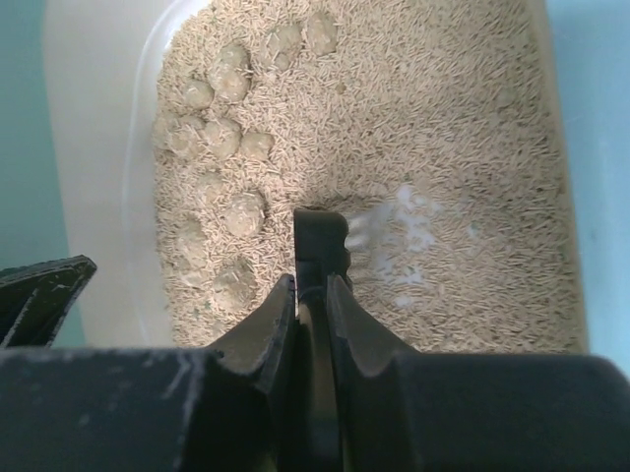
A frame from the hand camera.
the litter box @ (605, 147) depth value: 7.5 in
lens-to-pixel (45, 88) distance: 10.1 in
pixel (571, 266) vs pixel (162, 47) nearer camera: Pixel (571, 266)
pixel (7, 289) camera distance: 7.3 in
